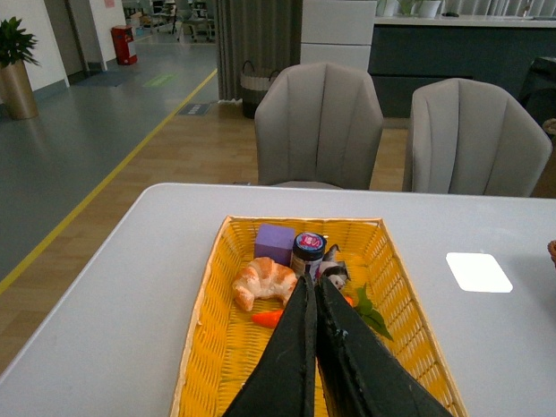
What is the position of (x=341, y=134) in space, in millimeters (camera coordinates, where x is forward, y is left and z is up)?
(1212, -215, 250)

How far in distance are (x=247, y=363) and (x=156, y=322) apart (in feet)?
0.516

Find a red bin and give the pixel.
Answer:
(124, 46)

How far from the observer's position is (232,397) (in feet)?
1.326

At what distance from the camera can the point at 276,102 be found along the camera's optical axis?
117.9 cm

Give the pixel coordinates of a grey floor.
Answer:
[65, 137]

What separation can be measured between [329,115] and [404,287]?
0.826 meters

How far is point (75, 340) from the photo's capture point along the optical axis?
0.488m

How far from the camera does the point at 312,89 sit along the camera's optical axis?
1.183 meters

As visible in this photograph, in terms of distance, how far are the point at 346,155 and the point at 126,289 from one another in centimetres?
87.4

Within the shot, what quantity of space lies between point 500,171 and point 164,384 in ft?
3.633

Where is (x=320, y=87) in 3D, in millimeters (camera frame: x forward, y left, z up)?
(1185, -142, 402)

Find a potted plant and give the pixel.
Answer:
(12, 46)

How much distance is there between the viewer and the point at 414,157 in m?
1.056

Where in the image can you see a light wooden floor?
[164, 154]

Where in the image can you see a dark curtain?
(257,38)

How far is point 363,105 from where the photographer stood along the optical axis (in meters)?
1.129

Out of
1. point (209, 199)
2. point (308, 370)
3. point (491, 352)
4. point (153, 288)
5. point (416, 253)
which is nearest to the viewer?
point (308, 370)

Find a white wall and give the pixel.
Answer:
(29, 20)

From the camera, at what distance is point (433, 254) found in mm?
654

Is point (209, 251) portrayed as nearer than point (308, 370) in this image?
No

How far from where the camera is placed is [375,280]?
0.563m

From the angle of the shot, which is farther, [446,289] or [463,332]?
[446,289]
